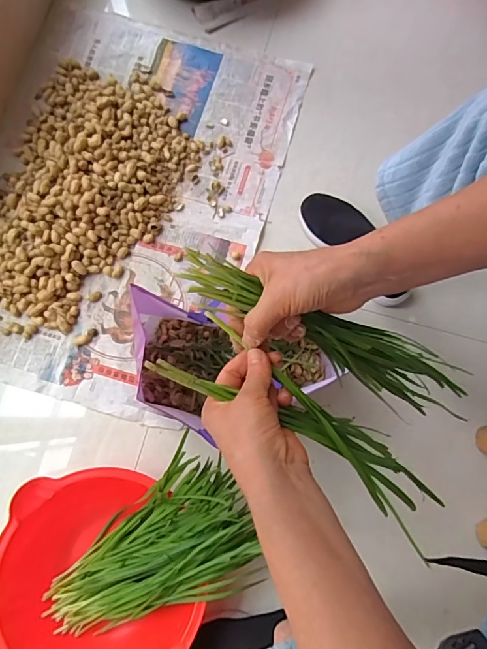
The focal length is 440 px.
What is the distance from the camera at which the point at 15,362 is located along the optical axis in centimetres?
76.1

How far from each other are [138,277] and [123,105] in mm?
337

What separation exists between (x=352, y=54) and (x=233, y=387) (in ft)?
2.833

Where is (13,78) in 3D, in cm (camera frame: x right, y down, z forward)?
(-43.6, -46.6, 84.0)

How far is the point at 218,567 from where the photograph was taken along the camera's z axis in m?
0.599

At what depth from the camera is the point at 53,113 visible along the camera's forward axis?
2.801 ft

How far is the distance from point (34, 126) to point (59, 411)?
21.48 inches

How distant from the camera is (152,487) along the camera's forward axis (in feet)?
2.063

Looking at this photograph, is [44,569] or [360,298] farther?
[44,569]

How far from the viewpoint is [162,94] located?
874 mm

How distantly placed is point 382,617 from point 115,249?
69.1 cm

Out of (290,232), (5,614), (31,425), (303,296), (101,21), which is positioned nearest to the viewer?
(303,296)

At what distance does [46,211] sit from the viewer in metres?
0.770

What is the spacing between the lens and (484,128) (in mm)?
381

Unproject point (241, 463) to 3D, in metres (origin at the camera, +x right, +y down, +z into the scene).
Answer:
(-0.001, 0.095, 0.302)

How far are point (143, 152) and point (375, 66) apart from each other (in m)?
0.525

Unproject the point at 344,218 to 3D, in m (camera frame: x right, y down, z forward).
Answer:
(0.180, -0.189, 0.791)

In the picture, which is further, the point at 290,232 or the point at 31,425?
the point at 290,232

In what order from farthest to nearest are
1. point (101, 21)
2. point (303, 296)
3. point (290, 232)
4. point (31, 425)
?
1. point (101, 21)
2. point (290, 232)
3. point (31, 425)
4. point (303, 296)

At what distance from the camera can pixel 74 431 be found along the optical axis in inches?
28.88

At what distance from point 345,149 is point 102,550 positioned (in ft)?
2.715

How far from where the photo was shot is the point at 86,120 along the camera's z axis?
81.6 centimetres

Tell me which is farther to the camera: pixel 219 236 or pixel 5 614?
pixel 219 236
